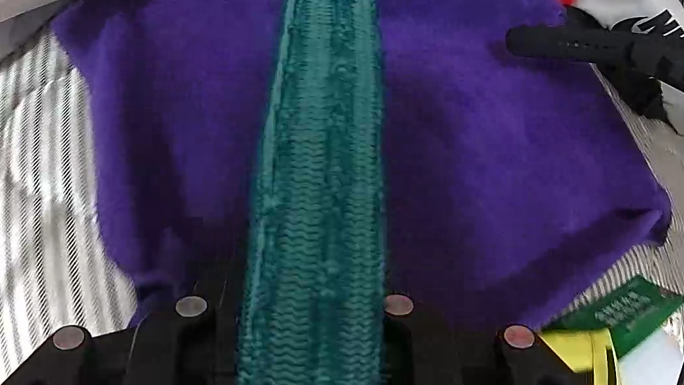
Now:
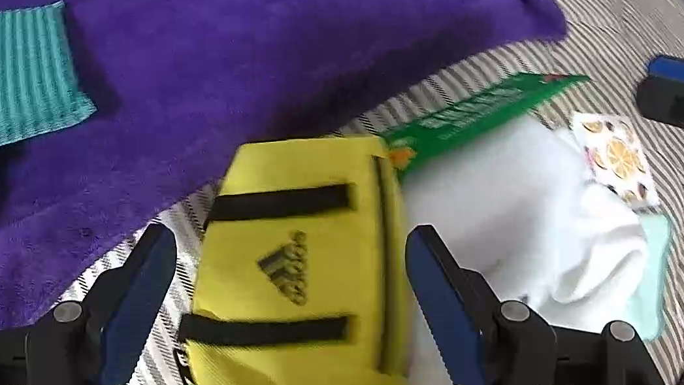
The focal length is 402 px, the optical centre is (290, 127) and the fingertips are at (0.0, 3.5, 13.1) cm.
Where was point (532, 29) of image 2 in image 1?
[651, 236]
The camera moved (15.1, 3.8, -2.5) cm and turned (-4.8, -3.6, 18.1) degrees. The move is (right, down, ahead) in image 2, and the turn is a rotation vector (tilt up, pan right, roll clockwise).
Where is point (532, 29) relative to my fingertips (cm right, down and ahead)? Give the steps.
Match in image 1: (651, 236)
Lens distortion: too large to triangulate
Depth ≈ 22.0 cm
Right of the camera ≈ 15.6 cm
Down from the camera ≈ -6.4 cm
Offset = (right, down, depth) - fingertips = (15.6, -6.4, 22.0) - (0.0, 3.5, 13.1) = (15.6, -9.9, 8.9) cm
If I closed now, would that point be between the fingertips? no
